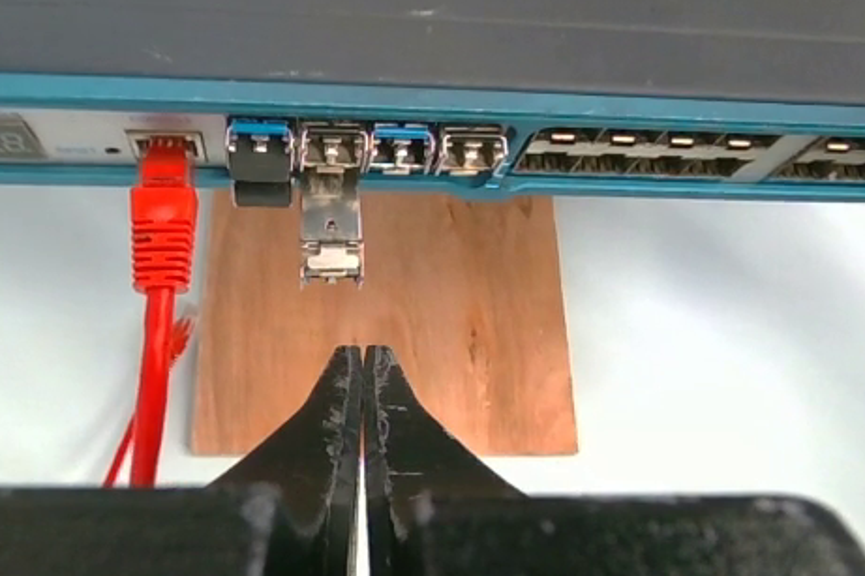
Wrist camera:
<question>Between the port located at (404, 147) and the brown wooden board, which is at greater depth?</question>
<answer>The brown wooden board, by depth.</answer>
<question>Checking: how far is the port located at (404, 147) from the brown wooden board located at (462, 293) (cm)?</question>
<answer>Best guess: 30 cm.</answer>
